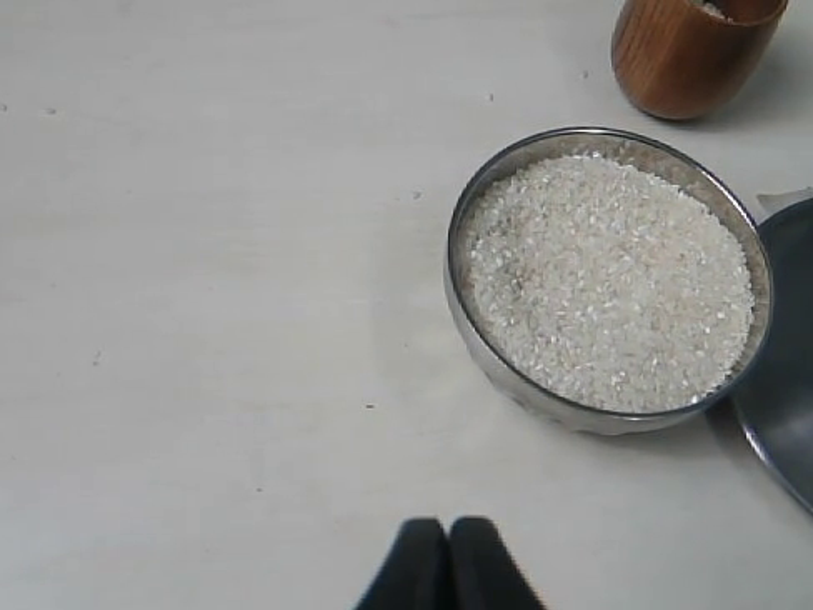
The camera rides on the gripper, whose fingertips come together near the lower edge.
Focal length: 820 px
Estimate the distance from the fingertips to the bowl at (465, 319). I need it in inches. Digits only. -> 8.0
